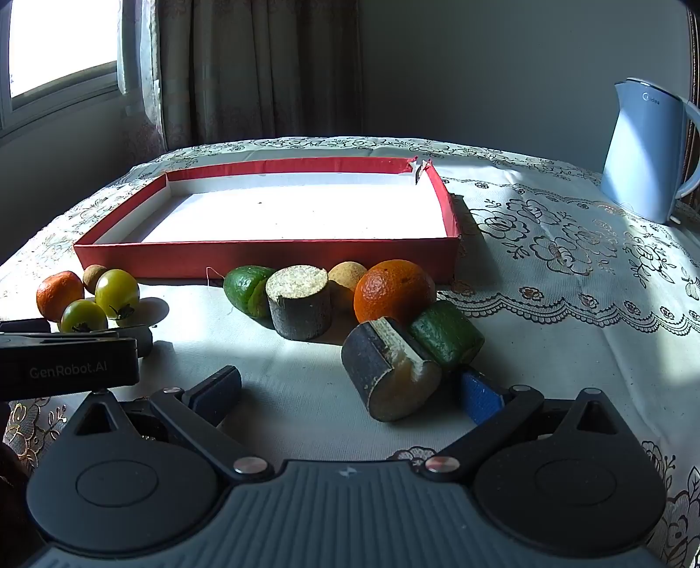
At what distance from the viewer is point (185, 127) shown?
0.662 meters

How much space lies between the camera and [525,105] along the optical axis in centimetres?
91.8

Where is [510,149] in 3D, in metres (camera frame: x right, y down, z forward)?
(0.617, -0.534, 1.037)

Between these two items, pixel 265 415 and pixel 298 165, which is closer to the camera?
pixel 265 415

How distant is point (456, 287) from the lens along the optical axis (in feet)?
0.701

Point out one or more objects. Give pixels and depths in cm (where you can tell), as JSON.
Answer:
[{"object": "shallow red box", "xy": [263, 258], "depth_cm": 20.0}, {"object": "floral tablecloth", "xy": [569, 271], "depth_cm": 22.8}, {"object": "pale blue kettle", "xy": [648, 153]}, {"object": "green fruit", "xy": [247, 291], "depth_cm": 17.7}, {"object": "brown fruit", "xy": [347, 280], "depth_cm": 18.5}]

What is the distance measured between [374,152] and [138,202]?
354 mm

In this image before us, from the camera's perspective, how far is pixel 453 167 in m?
0.435

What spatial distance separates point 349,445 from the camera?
0.125 metres

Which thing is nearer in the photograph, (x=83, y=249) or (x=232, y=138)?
(x=83, y=249)

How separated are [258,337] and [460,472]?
145 mm

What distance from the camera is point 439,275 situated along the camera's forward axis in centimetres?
20.8

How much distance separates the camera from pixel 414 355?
125 mm

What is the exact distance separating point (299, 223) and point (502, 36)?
1.172 m

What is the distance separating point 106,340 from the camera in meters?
0.098

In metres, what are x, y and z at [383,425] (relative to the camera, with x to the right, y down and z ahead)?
(0.016, 0.058, 0.133)

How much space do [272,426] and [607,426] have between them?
127mm

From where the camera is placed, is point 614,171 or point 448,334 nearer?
point 448,334
